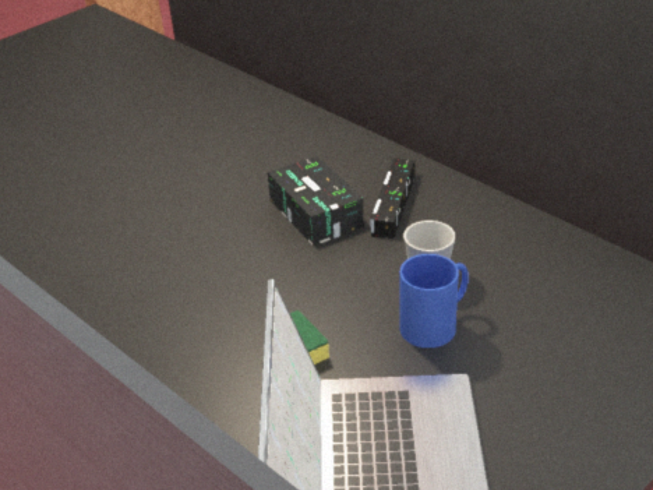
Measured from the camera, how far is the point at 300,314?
4.877ft

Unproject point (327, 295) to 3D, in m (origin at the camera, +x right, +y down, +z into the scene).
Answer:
(0.001, 0.082, 1.576)

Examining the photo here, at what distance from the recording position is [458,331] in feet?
4.893

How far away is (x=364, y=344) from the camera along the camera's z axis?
4.852 feet

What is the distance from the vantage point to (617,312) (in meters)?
1.510

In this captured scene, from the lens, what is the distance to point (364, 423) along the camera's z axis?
1.330m

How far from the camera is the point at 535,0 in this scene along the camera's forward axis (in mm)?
1831

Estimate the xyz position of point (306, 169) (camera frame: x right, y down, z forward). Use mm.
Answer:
(-36, -135, 1764)

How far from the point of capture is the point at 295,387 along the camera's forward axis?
124.7 centimetres

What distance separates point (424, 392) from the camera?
1.373 m

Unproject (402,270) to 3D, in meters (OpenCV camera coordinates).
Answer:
(0.113, 0.037, 1.443)

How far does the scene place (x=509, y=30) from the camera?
6.250 feet
